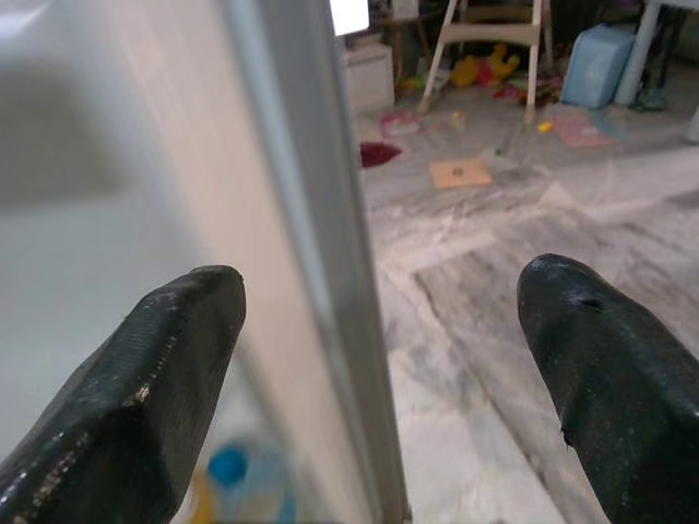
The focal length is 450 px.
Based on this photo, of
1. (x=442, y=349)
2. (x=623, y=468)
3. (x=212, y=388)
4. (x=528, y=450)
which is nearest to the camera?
(x=623, y=468)

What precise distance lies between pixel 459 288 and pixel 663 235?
63.3cm

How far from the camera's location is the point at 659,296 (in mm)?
1095

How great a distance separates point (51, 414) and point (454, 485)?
89.1cm

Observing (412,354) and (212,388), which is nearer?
(212,388)

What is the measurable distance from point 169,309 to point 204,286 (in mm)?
12

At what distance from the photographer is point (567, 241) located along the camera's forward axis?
1.294 metres

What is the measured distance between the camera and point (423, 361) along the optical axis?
102.8 cm

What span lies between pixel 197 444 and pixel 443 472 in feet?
2.849

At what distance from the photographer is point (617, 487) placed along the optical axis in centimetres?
6.6

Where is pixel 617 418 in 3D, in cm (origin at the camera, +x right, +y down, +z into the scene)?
(3.9, 2.3, 6.5)

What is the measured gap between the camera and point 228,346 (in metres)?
0.098

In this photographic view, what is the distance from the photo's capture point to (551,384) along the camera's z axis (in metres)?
0.088

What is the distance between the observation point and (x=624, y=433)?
64mm

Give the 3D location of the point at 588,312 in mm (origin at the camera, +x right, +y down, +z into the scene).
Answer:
(39, 9, 73)

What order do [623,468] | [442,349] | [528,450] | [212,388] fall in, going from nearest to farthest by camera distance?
[623,468] → [212,388] → [528,450] → [442,349]

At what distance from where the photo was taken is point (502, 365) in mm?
999

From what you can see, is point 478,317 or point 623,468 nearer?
point 623,468

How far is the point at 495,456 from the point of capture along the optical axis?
0.849 m

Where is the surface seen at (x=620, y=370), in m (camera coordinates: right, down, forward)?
(0.039, 0.016, 0.065)

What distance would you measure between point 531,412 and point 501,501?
196mm

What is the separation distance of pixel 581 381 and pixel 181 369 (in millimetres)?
65

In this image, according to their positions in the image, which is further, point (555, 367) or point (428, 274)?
point (428, 274)
